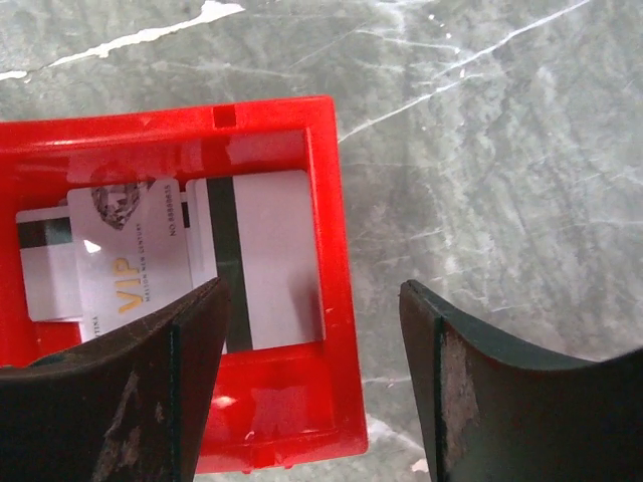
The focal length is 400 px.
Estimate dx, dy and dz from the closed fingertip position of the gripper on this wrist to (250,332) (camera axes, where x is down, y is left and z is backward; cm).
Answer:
(3.0, 3.6, -4.7)

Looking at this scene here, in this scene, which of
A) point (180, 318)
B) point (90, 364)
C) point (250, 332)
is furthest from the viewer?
point (250, 332)

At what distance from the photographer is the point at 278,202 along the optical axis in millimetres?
200

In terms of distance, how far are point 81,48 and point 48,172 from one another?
0.082 metres

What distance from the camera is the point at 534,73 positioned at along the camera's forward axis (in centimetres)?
20.9

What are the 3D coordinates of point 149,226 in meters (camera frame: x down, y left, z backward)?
(-0.006, 0.090, -0.197)

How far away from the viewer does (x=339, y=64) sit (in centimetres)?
20.4

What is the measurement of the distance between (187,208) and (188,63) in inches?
2.93

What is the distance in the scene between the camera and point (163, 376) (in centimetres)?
9.4

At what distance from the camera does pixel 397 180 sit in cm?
20.7

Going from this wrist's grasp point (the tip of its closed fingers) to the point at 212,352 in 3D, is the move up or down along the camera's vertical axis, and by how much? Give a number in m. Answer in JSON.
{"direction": "down", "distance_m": 0.022}

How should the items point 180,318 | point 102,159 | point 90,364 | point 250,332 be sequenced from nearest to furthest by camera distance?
point 90,364
point 180,318
point 102,159
point 250,332

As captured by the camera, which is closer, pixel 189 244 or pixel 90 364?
pixel 90 364

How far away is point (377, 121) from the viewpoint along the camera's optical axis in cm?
20.6

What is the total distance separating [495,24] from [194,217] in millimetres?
187

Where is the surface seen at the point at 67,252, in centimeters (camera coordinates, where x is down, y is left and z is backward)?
(0.7, 13.2, -19.7)

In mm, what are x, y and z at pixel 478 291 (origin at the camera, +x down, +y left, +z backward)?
(29, -80, -211)

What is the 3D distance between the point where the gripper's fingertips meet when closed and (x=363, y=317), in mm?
68

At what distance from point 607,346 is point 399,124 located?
168mm

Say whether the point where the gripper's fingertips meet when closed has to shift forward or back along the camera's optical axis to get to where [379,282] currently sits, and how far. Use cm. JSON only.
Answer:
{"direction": "forward", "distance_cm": 5.9}

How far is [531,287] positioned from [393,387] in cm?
9.2

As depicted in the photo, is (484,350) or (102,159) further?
(102,159)

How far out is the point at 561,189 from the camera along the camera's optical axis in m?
0.212

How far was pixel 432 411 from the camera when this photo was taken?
0.360ft

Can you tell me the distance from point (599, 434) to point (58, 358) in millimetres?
95

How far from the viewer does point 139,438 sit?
81 millimetres

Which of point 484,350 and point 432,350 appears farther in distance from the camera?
point 432,350
